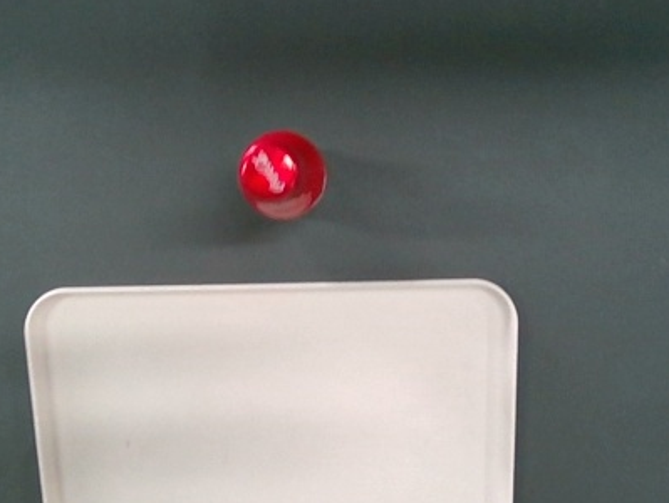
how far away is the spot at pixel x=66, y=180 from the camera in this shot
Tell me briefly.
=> 19.5 inches, roughly.
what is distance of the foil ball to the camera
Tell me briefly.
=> This photo doesn't show any foil ball.
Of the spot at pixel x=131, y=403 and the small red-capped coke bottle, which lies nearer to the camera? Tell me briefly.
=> The closer one is the small red-capped coke bottle.
